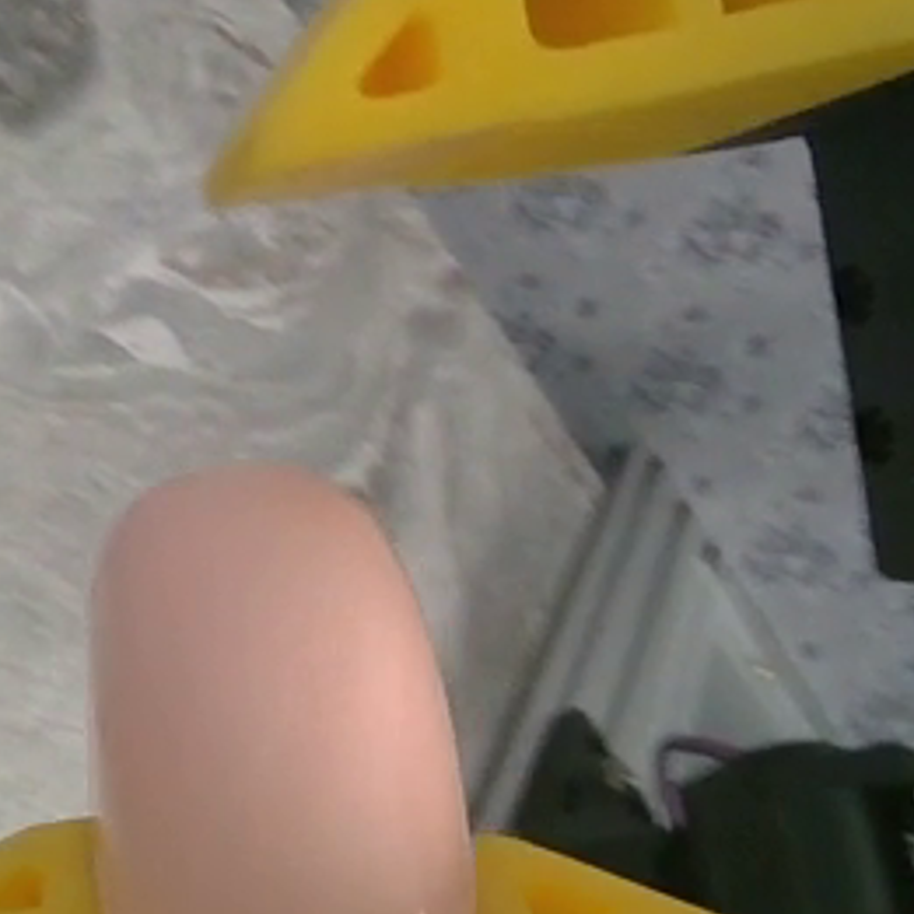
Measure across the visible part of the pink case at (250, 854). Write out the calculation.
Real span ≈ 1.9 cm
Edges: (99, 862), (470, 844)
Span in the image = √((470 − 99)² + (862 − 844)²) = 371 px
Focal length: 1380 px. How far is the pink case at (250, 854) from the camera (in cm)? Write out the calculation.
Depth = focal length × real span ÷ span in the image = 1380 × 1.9 ÷ 371 = 7.1 cm
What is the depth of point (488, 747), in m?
0.521
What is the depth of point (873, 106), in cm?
14.4
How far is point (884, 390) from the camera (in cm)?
15.0
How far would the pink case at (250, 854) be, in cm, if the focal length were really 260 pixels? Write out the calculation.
Depth = focal length × real span ÷ span in the image = 260 × 1.9 ÷ 371 = 1.3 cm
